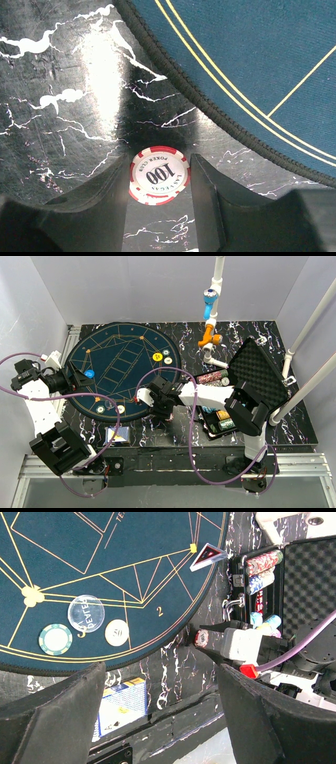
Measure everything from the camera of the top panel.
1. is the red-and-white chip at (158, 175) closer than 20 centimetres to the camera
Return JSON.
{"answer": true}
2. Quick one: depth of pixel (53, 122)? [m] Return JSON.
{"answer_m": 0.149}
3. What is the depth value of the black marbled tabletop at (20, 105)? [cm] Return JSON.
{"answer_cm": 14.3}
